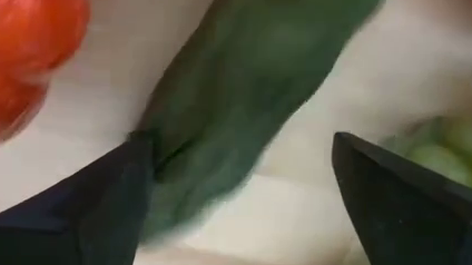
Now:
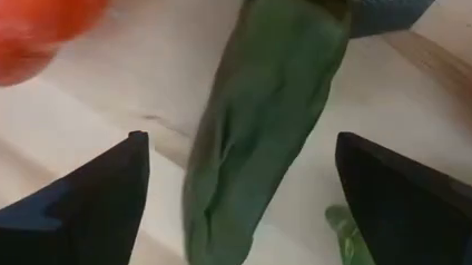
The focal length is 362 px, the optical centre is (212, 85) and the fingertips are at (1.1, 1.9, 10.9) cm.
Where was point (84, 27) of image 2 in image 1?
[72, 46]
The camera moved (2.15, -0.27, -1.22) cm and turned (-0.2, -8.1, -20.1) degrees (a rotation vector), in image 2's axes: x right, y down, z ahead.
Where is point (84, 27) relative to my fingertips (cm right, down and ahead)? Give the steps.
In image 1: (72, 46)
Lens distortion: small
Without the rotation = (72, 46) rotated by (0.2, 8.1, 20.1) degrees = (148, 11)
Parallax in x = 148 - 84 = 64 px
Pixels from centre = 148 - 212 = -64 px
Depth = (focal length * move right - pixels from centre * move ahead) / parallax = (362 * 2.15 - (-64) * (-1.22)) / 64 = (778.3 - 78.08) / 64 = 700.22 / 64 = 10.9 cm
Right of the camera = (x - centre x) * depth / focal length = (84 - 212) * 10.9 / 362 = -3.9 cm
Down from the camera = (y - centre y) * depth / focal length = (27 - 85) * 10.9 / 362 = -1.7 cm
Offset = (right, down, depth) - fingertips = (-3.9, -1.7, 10.9) - (1.1, 1.9, 10.9) = (-5.0, -3.6, 0.0) cm
Would closing now pinch that exact spot? no
